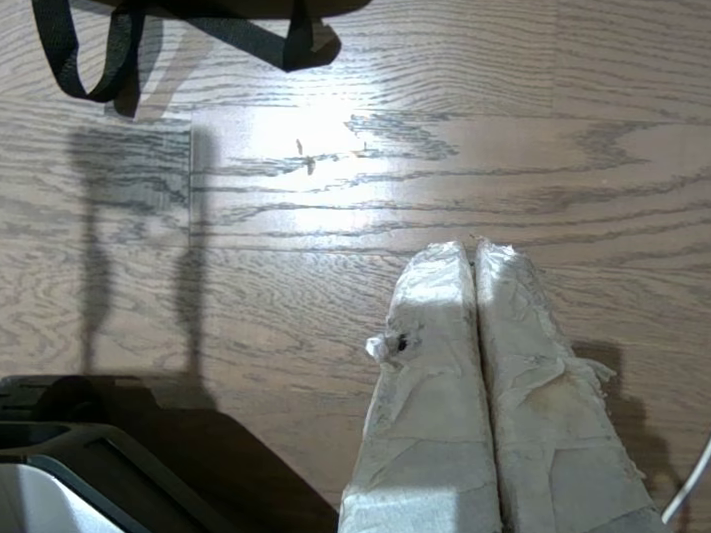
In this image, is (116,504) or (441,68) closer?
(116,504)

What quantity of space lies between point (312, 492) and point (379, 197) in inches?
11.36

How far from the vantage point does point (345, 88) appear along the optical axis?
23.55 inches

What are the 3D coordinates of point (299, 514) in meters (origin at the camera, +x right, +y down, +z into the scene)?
(-0.053, 0.240, 0.616)

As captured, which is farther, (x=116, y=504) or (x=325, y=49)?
(x=325, y=49)

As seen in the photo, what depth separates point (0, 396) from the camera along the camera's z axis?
53.4cm

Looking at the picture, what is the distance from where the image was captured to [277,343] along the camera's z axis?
2.008 ft

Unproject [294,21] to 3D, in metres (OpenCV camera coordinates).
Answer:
(-0.052, -0.215, 0.584)

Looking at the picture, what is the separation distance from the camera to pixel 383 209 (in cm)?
59.7

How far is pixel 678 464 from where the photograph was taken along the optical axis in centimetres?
57.1

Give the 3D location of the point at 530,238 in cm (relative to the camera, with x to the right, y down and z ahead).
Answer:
(16.2, -2.6, 58.2)

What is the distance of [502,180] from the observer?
583mm

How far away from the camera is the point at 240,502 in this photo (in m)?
0.622

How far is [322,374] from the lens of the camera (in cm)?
60.8

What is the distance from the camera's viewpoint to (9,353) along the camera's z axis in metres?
0.641

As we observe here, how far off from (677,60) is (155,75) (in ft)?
1.560

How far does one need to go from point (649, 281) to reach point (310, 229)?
0.317 m

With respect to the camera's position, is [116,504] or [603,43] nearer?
[116,504]

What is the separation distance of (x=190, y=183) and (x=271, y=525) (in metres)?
0.335

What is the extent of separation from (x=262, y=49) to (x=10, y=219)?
286mm

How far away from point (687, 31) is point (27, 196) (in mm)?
626
